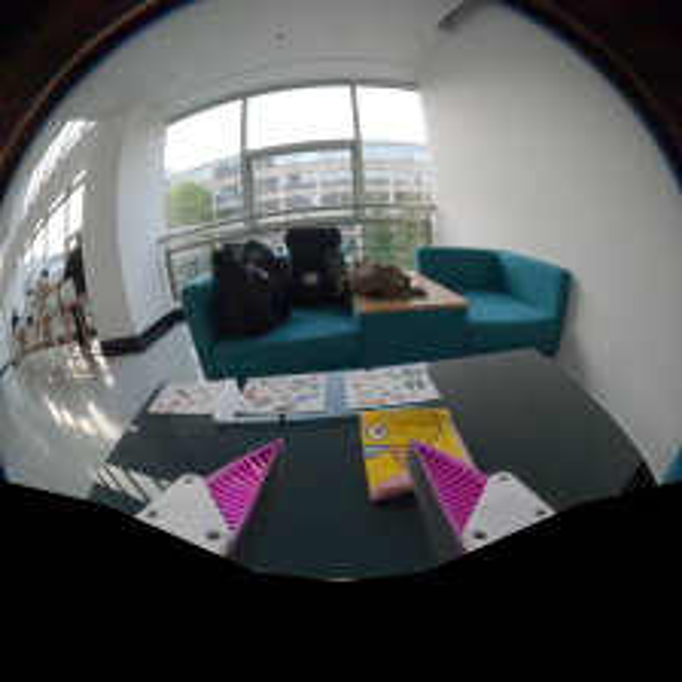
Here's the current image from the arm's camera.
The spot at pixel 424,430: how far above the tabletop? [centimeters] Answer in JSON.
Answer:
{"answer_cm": 1.9}
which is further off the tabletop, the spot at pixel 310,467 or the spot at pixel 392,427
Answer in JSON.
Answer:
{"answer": "spot at pixel 392,427"}
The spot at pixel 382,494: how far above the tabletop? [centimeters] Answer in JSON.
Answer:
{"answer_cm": 2.0}
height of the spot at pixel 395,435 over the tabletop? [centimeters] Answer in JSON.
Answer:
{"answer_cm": 2.6}
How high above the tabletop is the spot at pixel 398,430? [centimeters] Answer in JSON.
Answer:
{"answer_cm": 2.6}
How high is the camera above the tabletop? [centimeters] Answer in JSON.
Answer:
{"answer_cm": 36.6}
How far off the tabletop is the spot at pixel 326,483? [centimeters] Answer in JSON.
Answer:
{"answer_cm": 0.0}
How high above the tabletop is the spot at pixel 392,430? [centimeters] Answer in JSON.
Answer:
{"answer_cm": 2.7}
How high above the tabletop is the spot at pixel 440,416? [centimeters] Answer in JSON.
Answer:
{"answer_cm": 2.4}
